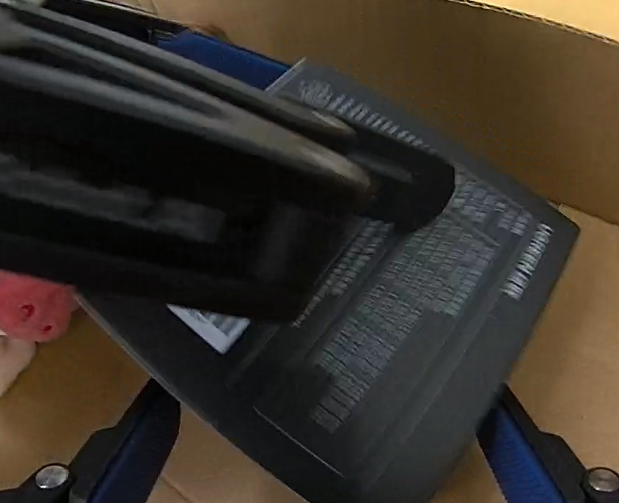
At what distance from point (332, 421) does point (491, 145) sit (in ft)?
0.418

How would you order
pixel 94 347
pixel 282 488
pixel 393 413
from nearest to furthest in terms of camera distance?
1. pixel 393 413
2. pixel 282 488
3. pixel 94 347

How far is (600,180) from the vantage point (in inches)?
5.66

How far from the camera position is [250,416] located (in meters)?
0.093

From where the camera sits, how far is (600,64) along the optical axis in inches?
4.27

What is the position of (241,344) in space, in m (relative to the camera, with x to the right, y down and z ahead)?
(-0.015, 0.021, 0.100)

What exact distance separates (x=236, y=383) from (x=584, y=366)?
130 millimetres

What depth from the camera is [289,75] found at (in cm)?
13.0

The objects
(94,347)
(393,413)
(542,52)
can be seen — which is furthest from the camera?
(94,347)

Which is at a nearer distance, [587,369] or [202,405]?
[202,405]

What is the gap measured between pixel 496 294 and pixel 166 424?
0.087 metres

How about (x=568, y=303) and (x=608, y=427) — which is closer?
(x=608, y=427)

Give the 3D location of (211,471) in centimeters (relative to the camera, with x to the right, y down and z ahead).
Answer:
(-3.9, 8.6, 15.9)

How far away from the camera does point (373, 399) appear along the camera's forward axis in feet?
0.305

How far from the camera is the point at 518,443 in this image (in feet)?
0.288

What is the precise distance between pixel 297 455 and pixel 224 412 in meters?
0.019

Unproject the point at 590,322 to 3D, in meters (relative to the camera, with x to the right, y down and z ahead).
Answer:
(0.110, 0.028, 0.151)

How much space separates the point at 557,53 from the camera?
0.115m

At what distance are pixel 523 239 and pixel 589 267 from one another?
8.3 cm

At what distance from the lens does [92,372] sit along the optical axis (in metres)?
0.196

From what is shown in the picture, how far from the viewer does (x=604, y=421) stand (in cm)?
13.0

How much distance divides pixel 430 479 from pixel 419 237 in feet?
0.187

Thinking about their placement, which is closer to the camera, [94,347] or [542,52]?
[542,52]
